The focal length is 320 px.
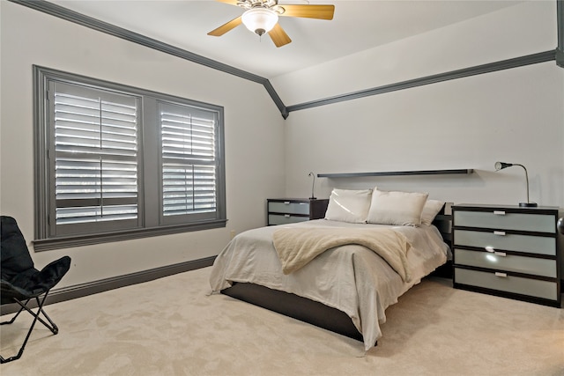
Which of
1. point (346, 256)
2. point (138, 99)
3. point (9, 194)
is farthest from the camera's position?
point (138, 99)

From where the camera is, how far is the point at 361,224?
11.9 feet

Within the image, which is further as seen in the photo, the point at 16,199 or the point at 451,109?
the point at 451,109

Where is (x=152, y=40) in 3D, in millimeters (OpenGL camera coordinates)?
(-1498, 1696, -3666)

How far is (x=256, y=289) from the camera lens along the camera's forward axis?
280 centimetres

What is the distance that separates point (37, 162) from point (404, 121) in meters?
4.04

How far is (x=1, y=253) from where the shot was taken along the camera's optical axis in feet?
7.86

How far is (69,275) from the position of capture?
3.07m

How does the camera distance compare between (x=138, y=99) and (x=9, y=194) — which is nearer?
(x=9, y=194)

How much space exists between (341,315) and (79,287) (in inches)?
100

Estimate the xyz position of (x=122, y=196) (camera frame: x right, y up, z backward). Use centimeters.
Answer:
(-174, -10, -347)

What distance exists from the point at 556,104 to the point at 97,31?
465cm

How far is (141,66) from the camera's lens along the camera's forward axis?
365 cm

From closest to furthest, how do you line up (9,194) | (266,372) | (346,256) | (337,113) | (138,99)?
(266,372) → (346,256) → (9,194) → (138,99) → (337,113)

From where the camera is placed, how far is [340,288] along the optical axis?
86.4 inches

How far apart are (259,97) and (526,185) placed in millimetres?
3680

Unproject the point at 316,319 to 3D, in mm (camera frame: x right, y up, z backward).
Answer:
(263, -991, -2400)

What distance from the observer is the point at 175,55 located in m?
3.94

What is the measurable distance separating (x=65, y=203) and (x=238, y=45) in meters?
2.58

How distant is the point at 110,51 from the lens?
11.1 ft

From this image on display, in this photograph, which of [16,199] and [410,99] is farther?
[410,99]

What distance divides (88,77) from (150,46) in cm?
82

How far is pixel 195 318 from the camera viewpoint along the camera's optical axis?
101 inches
